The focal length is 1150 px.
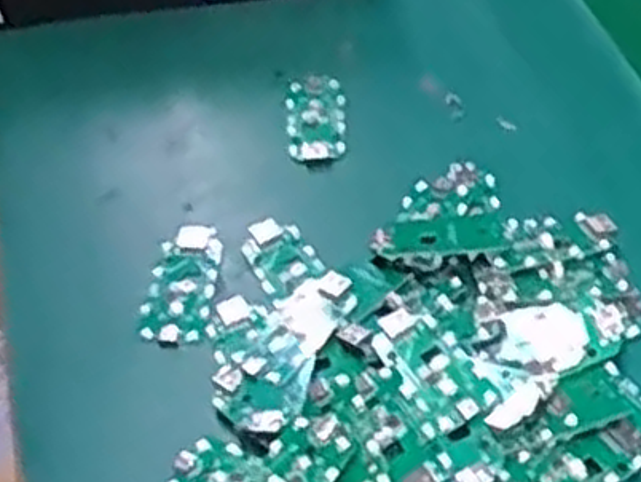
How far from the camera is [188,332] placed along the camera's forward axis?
20.92 inches

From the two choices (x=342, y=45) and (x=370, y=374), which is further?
(x=342, y=45)

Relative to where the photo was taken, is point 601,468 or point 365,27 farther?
point 365,27

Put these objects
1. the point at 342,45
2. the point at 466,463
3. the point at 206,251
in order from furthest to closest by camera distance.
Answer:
the point at 342,45, the point at 206,251, the point at 466,463

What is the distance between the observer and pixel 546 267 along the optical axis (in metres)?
0.520

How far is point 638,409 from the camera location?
18.78 inches

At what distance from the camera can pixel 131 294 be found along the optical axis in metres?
0.547

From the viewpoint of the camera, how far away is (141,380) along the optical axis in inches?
20.38

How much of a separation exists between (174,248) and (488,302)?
0.157 m

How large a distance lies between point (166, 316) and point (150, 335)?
0.044 ft

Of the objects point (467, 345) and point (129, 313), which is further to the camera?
point (129, 313)

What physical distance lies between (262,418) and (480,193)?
16.7cm

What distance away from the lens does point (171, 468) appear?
19.13 inches

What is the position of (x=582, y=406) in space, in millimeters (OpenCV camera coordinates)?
(109, 68, 475)

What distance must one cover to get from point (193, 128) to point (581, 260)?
0.740 feet

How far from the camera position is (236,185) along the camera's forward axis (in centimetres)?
58.9

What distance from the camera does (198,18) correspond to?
2.311 ft

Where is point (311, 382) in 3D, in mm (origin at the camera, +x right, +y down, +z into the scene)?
(-4, 60, 491)

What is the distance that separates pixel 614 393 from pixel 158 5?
0.378m

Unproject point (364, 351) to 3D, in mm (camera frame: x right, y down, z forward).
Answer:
(19, 48, 499)

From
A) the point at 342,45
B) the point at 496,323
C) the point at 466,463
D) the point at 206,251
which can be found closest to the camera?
the point at 466,463

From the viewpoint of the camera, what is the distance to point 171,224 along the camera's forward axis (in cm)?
57.6

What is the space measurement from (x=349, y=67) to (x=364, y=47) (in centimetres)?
2.2
